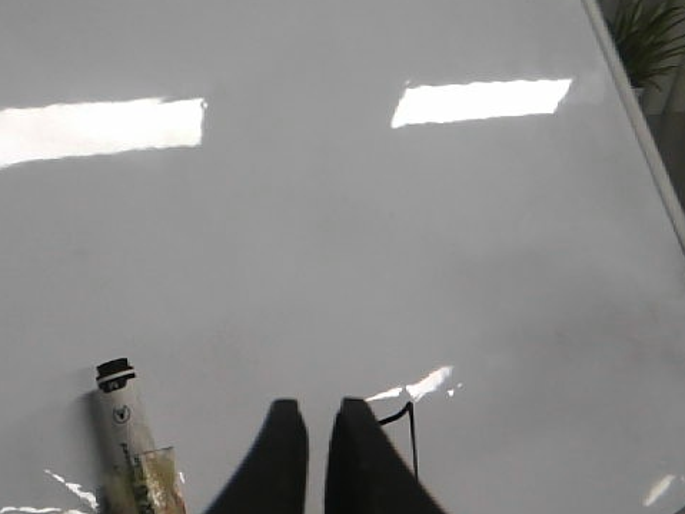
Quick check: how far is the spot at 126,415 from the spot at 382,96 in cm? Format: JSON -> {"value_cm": 25.7}
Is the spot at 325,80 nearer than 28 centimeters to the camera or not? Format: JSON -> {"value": false}
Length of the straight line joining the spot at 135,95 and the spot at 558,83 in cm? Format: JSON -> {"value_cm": 33.4}
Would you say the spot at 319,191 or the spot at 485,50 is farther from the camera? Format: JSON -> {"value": "spot at 485,50"}
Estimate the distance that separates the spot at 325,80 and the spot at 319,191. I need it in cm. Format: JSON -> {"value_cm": 7.2}
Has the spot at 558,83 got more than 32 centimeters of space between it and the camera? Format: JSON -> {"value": true}
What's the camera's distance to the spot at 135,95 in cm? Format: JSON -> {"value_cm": 34.9}
